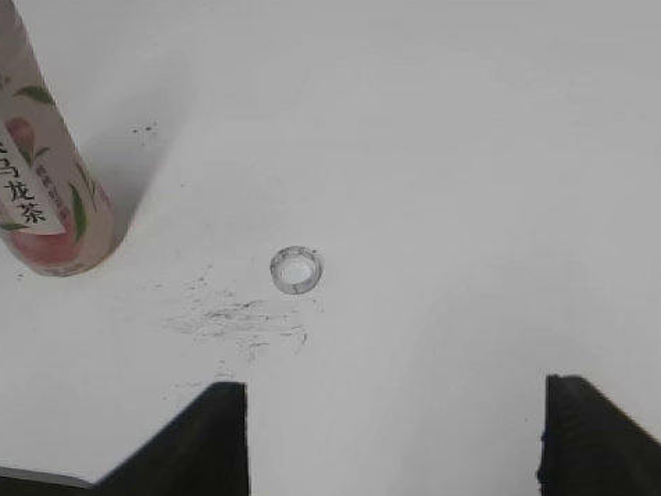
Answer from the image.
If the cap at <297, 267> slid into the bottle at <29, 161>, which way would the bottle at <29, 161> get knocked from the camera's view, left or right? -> Left
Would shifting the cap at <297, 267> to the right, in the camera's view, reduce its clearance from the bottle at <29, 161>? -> No
